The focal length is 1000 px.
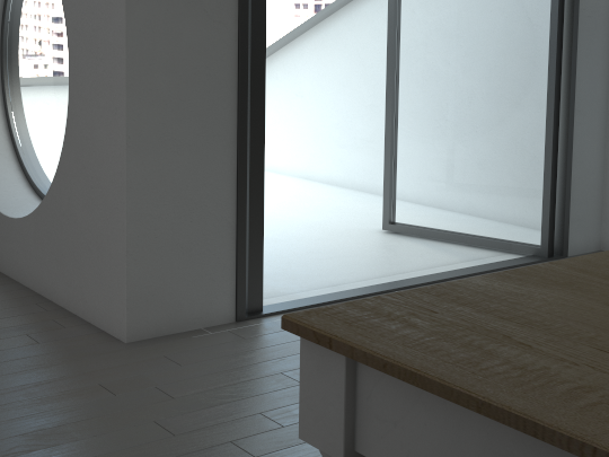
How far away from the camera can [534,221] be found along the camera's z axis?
26236mm

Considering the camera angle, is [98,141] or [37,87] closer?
[98,141]

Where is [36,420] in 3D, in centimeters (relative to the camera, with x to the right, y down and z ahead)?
(-85, 61, 321)

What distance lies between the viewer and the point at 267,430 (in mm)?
3187

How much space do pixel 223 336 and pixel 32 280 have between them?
1137 mm

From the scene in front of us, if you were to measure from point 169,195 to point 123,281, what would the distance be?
0.38 m

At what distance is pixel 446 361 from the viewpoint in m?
1.43

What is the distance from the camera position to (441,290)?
179cm

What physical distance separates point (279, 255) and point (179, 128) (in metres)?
1.67

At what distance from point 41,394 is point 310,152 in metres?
4.82

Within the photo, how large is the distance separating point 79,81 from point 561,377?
10.1ft

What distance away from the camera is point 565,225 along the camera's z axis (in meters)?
5.55

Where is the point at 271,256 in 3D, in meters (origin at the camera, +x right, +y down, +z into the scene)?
(-0.18, 0.15, 5.45)

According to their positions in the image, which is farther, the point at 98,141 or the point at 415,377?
the point at 98,141

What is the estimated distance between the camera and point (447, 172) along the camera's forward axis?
26570 mm

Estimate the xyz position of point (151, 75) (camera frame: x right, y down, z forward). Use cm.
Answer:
(-59, -59, 382)

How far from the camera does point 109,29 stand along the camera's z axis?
3813 millimetres

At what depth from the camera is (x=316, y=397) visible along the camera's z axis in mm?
1613

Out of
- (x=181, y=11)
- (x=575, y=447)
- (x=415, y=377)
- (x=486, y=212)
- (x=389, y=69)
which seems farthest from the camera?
(x=486, y=212)

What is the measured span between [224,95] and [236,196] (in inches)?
17.0

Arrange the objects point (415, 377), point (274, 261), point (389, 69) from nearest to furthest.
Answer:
1. point (415, 377)
2. point (274, 261)
3. point (389, 69)

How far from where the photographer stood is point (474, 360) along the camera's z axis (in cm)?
143

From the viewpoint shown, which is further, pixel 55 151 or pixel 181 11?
pixel 55 151
